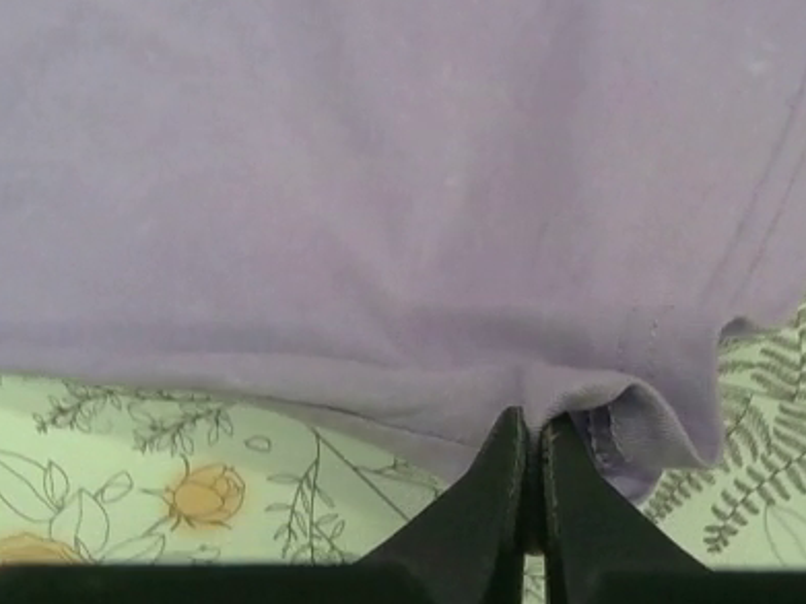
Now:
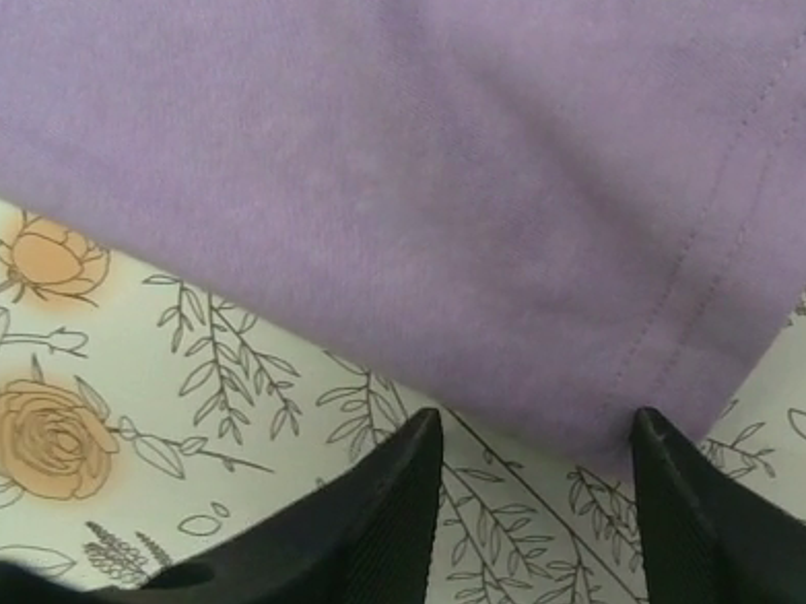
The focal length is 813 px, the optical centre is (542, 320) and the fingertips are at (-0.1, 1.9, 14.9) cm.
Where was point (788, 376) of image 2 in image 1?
[682, 537]
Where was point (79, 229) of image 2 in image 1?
[224, 471]
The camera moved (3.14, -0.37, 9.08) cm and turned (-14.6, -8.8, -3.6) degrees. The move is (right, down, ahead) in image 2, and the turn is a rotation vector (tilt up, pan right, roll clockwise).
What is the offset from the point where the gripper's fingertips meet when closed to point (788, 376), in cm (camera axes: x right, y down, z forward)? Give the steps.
Match in image 1: (682, 537)
Lens distortion: small
Corrected for the turn = (682, 537) rotated by (14.6, 8.8, 3.6) degrees = (800, 341)
Parallax in y = 341 - 376 = -35 px
Pixels from centre = 341 - 320 = 21 px
Depth = (focal length * move down - pixels from centre * move ahead) / parallax = (813 * (-0.37) - 21 * 9.08) / (-35) = (-300.81 - 190.68) / (-35) = -491.49 / (-35) = 14.0 cm
Right of the camera = (x - centre x) * depth / focal length = (788 - 542) * 14.0 / 813 = 4.2 cm
Down from the camera = (y - centre y) * depth / focal length = (376 - 320) * 14.0 / 813 = 1.0 cm
Offset = (right, down, depth) - fingertips = (4.2, 1.0, 14.0) - (-0.1, 1.9, 14.9) = (4.3, -0.9, -0.9) cm
Between the fingers? maybe
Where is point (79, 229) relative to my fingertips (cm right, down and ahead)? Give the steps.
Match in image 1: (224, 471)
Lens distortion: small
Corrected for the turn = (224, 471) rotated by (14.6, 8.8, 3.6) degrees = (362, 244)
Parallax in x = 362 - 79 = 283 px
Pixels from centre = 362 - 542 = -180 px
Depth = (focal length * move right - pixels from centre * move ahead) / parallax = (813 * 3.14 - (-180) * 9.08) / 283 = (2552.82 - (-1634.4)) / 283 = 4187.22 / 283 = 14.8 cm
Right of the camera = (x - centre x) * depth / focal length = (79 - 542) * 14.8 / 813 = -8.4 cm
Down from the camera = (y - centre y) * depth / focal length = (229 - 320) * 14.8 / 813 = -1.7 cm
Offset = (right, down, depth) - fingertips = (-8.4, -1.7, 14.8) - (-0.1, 1.9, 14.9) = (-8.3, -3.6, -0.1) cm
Between the fingers? no
